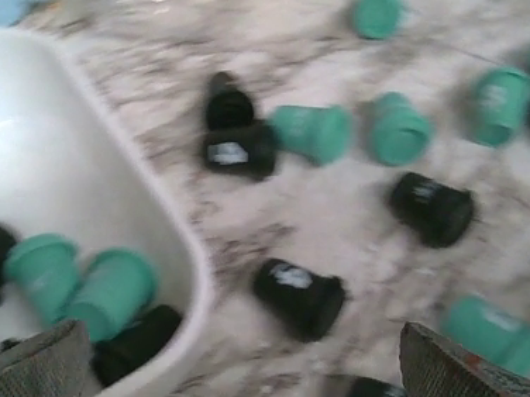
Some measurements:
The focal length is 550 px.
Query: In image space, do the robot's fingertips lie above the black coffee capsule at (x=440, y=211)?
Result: no
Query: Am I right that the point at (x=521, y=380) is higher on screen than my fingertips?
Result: no
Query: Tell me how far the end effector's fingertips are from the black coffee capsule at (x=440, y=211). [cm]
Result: 18.1 centimetres
